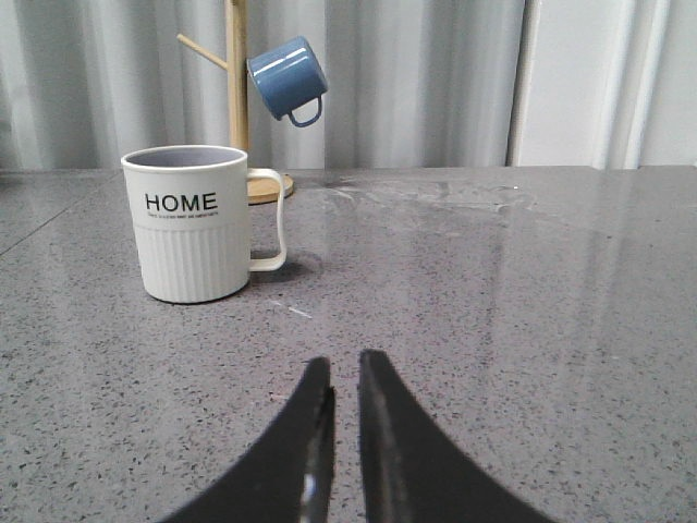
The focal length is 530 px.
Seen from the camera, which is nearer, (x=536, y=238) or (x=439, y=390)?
(x=439, y=390)

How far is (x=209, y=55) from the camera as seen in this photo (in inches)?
23.58

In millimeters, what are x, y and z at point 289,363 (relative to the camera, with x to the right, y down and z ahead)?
(-32, 65, 307)

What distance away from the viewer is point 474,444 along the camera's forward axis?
248 mm

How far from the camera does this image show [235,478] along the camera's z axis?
70 mm

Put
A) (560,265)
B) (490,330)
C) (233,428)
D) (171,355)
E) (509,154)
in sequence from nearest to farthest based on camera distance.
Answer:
1. (233,428)
2. (171,355)
3. (490,330)
4. (560,265)
5. (509,154)

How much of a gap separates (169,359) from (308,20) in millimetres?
564

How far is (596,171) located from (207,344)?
65.7 cm

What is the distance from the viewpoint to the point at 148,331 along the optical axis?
13.30 inches

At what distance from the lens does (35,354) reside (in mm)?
311

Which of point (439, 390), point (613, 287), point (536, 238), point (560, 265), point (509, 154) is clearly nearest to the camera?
point (439, 390)

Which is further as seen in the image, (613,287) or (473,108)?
(473,108)

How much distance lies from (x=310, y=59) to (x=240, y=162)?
26.7 cm

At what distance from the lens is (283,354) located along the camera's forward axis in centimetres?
31.5

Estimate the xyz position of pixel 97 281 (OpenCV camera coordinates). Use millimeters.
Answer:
(-187, 25, 407)

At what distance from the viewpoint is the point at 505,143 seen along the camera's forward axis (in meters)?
0.80

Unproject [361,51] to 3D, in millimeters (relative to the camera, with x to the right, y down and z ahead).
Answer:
(22, -278, 758)

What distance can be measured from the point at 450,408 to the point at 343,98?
1.945 ft

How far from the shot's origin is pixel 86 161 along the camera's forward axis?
2.522 ft

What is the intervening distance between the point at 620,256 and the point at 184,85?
59.0 centimetres

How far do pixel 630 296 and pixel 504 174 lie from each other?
0.39 m

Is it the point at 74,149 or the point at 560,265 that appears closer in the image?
the point at 560,265

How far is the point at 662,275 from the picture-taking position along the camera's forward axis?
0.44 m
